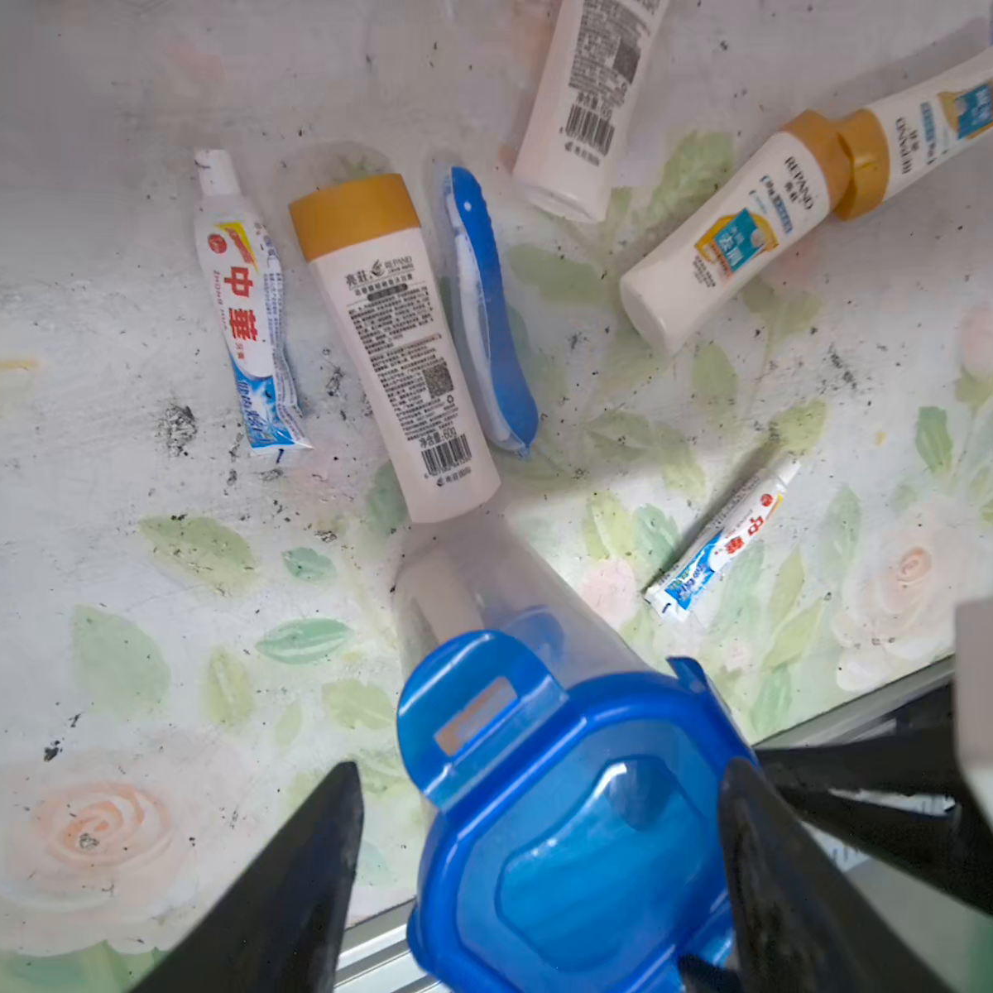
How far left/right must the TCP travel to sit in line with the toothpaste tube at <243, 300>? Roughly is fine.
104 mm to the left.

How far apart are the jaw tips and the small tube at <719, 542>? Roughly is fine.
Around 213 mm.

How should the TCP move, along its own three axes, to reach the lid? Roughly is fine.
5 mm to the right, then 29 mm down, then 16 mm forward.

Is the separation between the blue-white toothbrush and the tool tip below 200 mm?
Yes.

Relative to the claw's center line in the wrist camera, how far up or down is the toothpaste tube at <243, 300>? Roughly is fine.
53 mm up.

Estimate the sideways and vertical offset of the yellow-orange cap from the gripper's line of sight. Roughly is fine.
64 mm to the left, then 78 mm up.

Would moving the gripper 230 mm in its pointing direction leave it still before the toothpaste tube at <243, 300>?
No.

